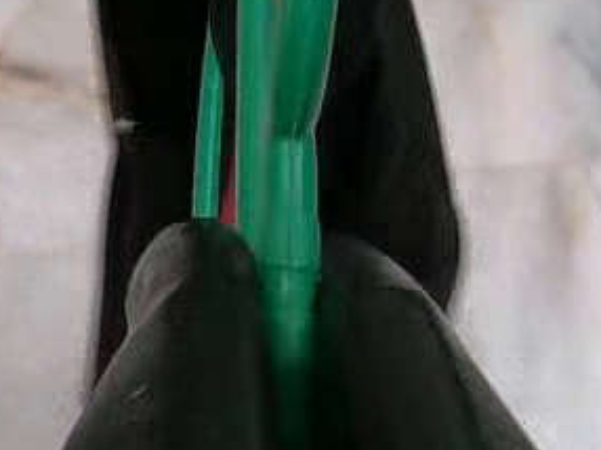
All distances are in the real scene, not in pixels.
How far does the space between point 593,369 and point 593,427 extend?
0.061m

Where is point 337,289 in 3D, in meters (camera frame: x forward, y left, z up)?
(0.076, -0.003, -0.006)

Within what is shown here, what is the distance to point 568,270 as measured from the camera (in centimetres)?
95.4

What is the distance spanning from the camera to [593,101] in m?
1.064

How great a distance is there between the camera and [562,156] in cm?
102.0

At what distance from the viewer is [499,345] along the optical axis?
0.900 meters

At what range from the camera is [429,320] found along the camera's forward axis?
2.80 inches

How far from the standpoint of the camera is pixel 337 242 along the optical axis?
83mm

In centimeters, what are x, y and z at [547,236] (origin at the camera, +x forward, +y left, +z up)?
(96.9, -26.5, -1.3)

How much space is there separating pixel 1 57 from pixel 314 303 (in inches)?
38.77

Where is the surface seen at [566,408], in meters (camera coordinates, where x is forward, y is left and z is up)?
(0.880, -0.260, -0.183)

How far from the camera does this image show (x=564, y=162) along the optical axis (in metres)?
1.016

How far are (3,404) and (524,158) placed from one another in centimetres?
63.3

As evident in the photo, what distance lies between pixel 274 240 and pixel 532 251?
2.995 feet

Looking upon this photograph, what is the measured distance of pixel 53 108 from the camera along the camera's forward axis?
0.952 meters

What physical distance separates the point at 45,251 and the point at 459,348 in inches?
33.20

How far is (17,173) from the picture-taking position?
906mm
